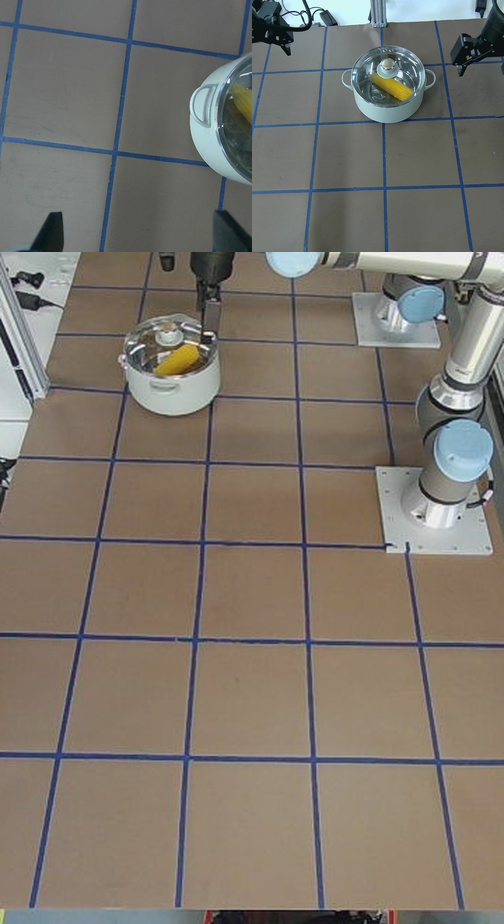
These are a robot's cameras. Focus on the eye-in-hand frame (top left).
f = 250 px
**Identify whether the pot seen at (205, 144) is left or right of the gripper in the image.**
right

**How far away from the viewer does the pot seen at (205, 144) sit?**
17.5 inches

